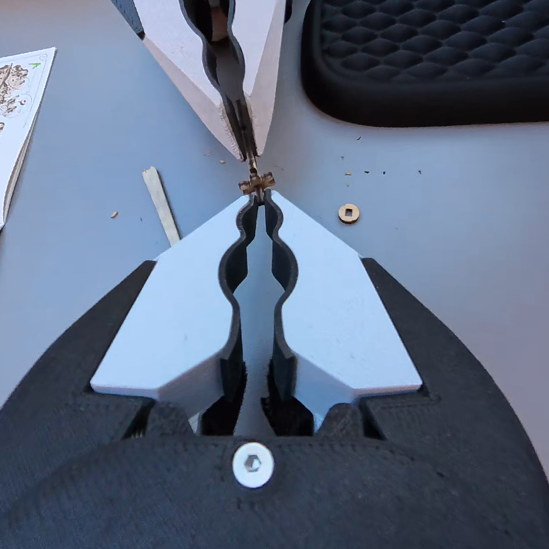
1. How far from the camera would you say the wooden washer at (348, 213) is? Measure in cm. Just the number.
17.1
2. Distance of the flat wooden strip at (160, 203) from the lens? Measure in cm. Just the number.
18.2
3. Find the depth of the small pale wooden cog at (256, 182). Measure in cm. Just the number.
14.0
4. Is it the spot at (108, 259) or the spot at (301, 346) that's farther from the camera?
spot at (108, 259)
